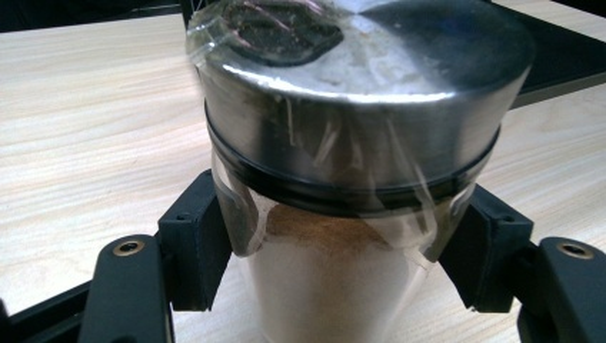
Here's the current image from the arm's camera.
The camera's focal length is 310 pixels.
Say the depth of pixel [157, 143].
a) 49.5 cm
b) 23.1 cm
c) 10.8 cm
b) 23.1 cm

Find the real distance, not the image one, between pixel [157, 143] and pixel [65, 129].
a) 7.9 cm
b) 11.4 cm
a) 7.9 cm

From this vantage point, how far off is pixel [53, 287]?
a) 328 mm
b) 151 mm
b) 151 mm

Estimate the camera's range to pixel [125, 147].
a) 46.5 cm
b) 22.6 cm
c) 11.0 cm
b) 22.6 cm

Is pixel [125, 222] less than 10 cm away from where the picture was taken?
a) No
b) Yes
a) No

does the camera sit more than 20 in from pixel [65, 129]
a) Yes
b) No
b) No

